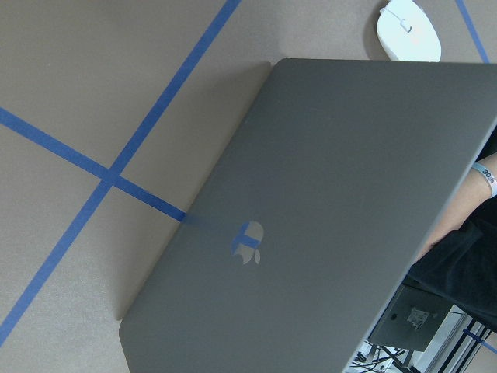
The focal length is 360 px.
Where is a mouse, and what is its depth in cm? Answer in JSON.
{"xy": [408, 36], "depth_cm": 38.8}
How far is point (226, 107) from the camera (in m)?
0.334
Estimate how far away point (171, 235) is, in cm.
34.7
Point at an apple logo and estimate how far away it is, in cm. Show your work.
Position in the image: (245, 244)
Edge pixels: (244, 264), (249, 222)
Apparent size = sqrt((249 - 244)^2 + (264 - 222)^2) = 42 px
Actual size ≈ 3.2 cm
Distance = focal length * actual size / apparent size = 360 * 3.2 / 42 = 27.4 cm
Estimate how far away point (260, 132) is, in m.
0.313
